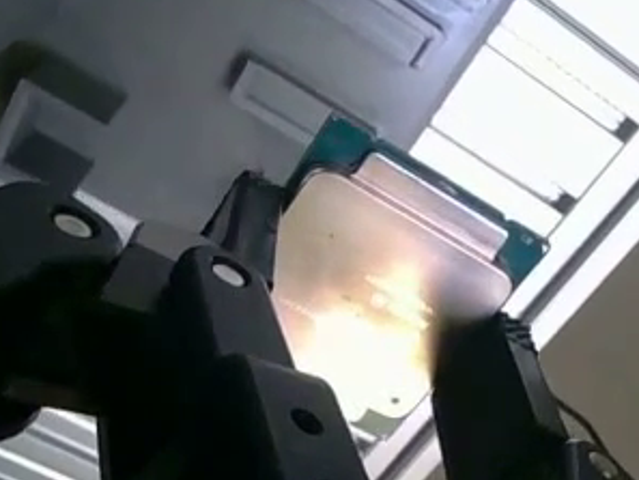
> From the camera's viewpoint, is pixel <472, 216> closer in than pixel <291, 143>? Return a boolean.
true
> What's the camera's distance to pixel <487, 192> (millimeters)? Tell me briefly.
Roughly 369 millimeters.
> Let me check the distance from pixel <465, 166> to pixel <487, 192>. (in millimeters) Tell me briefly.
It's about 16 millimeters.
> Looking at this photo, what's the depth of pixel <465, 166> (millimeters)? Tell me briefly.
Approximately 363 millimeters.
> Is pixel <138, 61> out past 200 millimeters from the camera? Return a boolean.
true
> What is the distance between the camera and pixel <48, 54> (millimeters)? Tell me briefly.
Close to 338 millimeters.
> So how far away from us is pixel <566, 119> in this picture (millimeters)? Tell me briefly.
355 millimeters or so.
